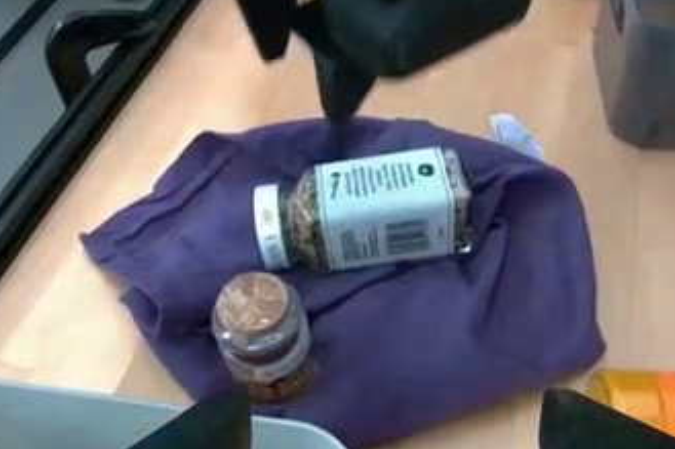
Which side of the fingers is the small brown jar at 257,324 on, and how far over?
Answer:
Left: 3.7 centimetres.
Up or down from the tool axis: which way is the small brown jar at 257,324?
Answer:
Down.
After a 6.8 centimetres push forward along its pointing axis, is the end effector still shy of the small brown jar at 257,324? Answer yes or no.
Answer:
Yes.
